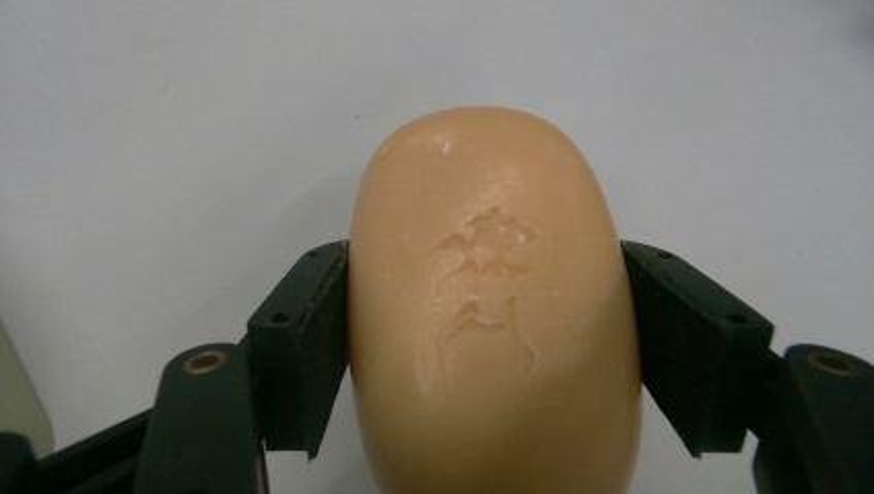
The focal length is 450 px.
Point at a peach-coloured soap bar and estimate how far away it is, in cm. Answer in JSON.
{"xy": [495, 365], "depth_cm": 7.2}
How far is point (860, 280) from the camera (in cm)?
14.4
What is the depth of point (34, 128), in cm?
16.8
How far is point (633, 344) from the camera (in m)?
0.082
